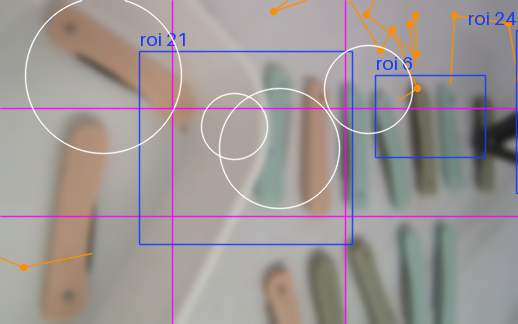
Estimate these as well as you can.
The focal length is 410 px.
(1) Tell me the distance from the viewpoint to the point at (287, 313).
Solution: 31.5 centimetres
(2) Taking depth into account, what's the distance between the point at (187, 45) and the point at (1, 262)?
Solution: 15.3 centimetres
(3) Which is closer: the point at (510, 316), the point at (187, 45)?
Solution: the point at (187, 45)
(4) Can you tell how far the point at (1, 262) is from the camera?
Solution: 20.6 centimetres
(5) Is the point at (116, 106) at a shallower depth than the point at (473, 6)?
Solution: yes
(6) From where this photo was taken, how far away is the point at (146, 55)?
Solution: 25.6 centimetres
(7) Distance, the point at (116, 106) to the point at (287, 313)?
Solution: 18.3 centimetres
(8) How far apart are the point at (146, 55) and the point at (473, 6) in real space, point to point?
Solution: 43.7 centimetres
